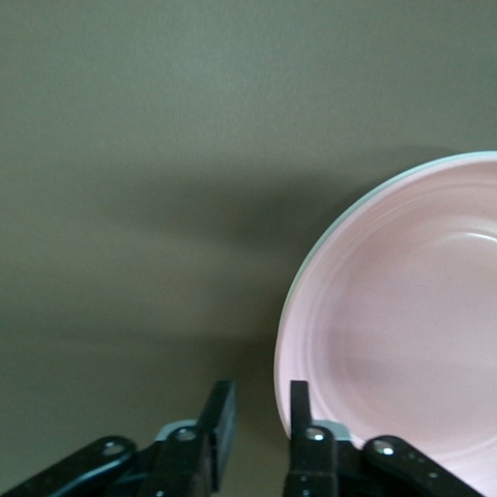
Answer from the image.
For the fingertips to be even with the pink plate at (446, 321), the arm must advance 2.2 inches.
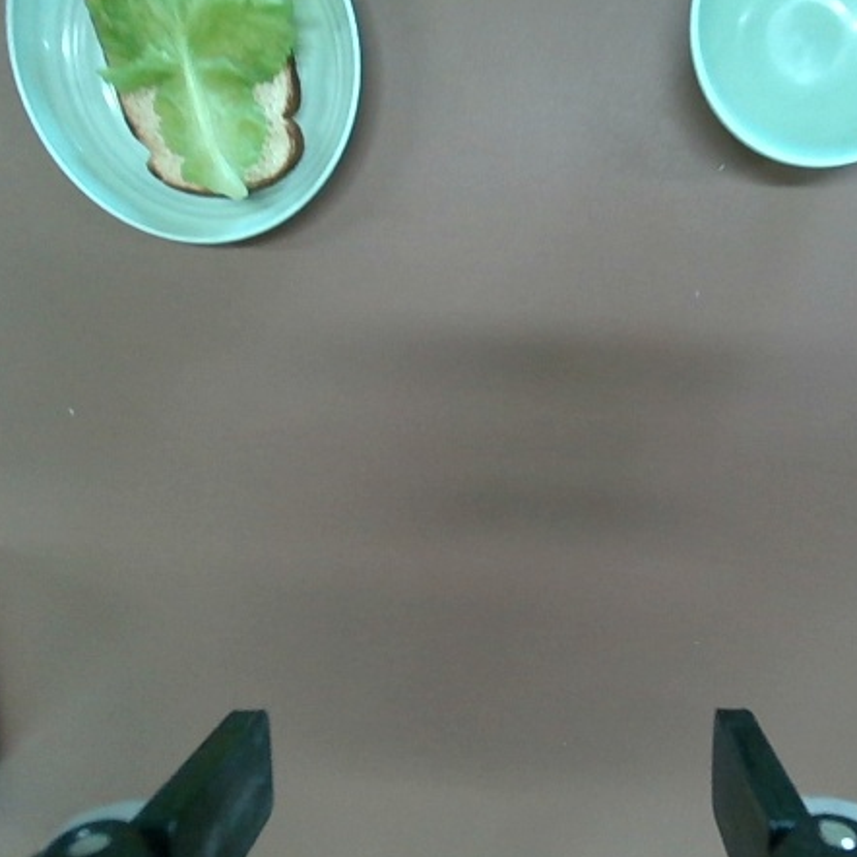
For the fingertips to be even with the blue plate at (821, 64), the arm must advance 10.2 inches.
